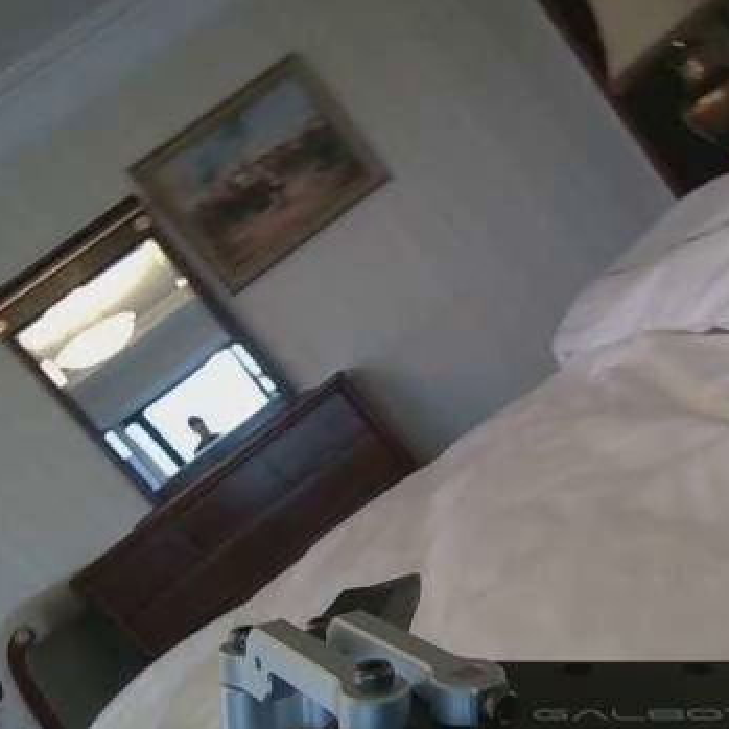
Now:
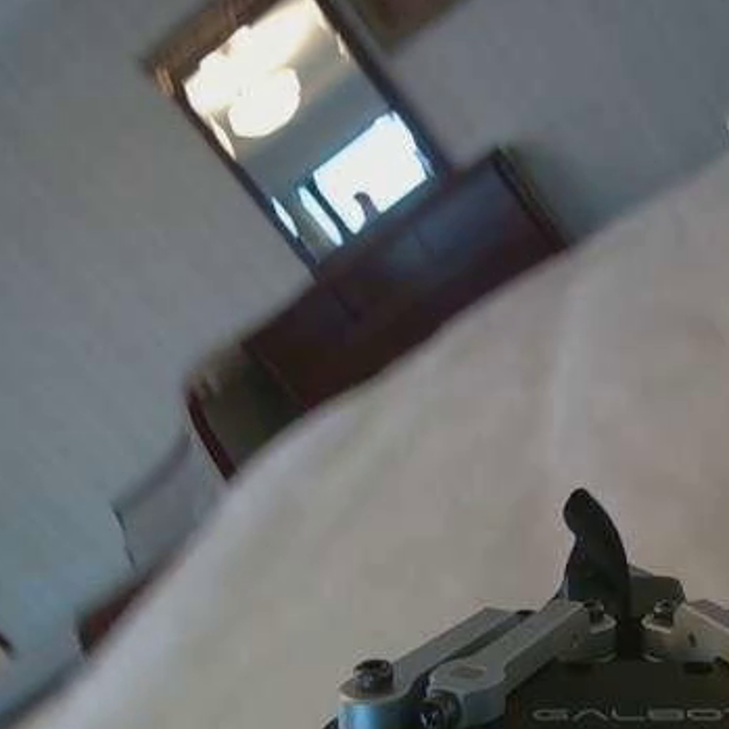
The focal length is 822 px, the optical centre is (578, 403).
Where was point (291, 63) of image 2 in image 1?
[127, 304]
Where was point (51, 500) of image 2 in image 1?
out of view
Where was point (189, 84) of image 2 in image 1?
[22, 328]
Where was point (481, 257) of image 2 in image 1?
[329, 477]
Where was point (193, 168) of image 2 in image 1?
[21, 407]
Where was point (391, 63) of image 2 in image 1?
[235, 301]
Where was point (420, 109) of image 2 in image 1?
[264, 341]
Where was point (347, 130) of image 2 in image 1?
[187, 363]
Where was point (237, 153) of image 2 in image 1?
[69, 387]
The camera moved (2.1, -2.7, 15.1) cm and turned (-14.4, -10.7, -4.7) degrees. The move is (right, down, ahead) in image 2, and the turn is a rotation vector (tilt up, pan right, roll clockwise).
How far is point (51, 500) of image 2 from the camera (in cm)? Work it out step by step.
Match in image 1: out of view, so can't triangulate
Estimated depth ≈ 359.5 cm
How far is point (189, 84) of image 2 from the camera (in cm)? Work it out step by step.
Match in image 1: (22, 328)
Lens distortion: too large to triangulate
Estimated depth ≈ 306.2 cm
